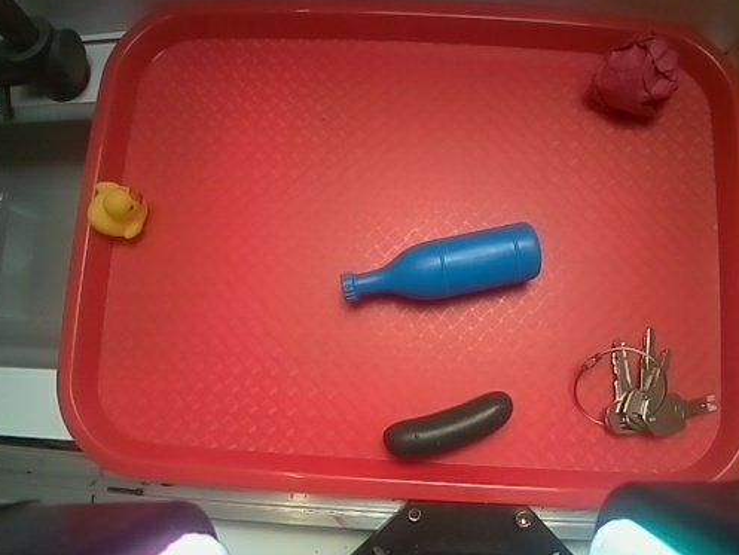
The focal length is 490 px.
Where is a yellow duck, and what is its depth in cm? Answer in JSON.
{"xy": [118, 210], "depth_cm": 28.4}
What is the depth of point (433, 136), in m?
0.305
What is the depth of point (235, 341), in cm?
29.5
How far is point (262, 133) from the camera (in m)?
0.307
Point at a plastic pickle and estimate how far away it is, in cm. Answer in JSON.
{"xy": [448, 424], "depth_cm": 26.9}
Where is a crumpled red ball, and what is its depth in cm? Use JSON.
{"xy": [635, 78], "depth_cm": 27.8}
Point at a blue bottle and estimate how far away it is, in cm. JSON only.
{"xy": [445, 265], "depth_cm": 27.4}
